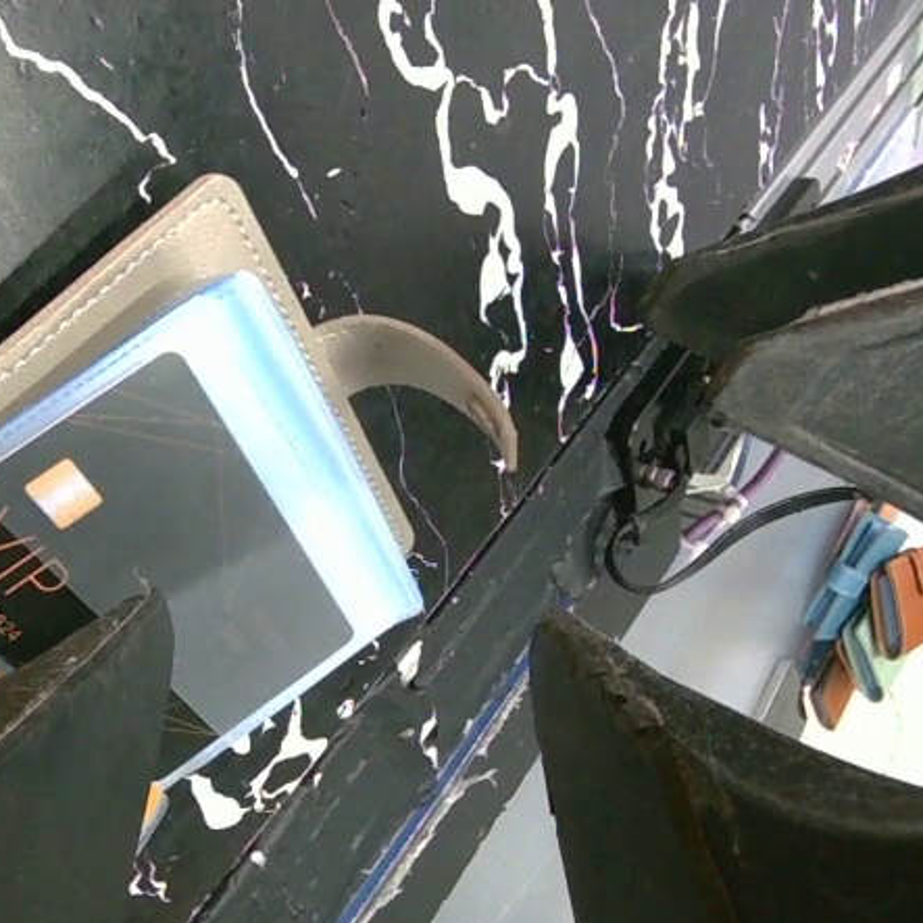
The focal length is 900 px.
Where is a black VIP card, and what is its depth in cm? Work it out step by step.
Position in the image: (123, 509)
Opposite edges: (11, 662), (267, 494)
Size in the image = √((267 − 11)² + (662 − 494)²) = 306 px
Real size ≈ 5.3 cm
Depth = focal length × real size / size in the image = 900 × 5.3 / 306 = 15.6 cm
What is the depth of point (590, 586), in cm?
36.6
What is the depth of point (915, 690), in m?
0.879
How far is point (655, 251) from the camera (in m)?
0.329
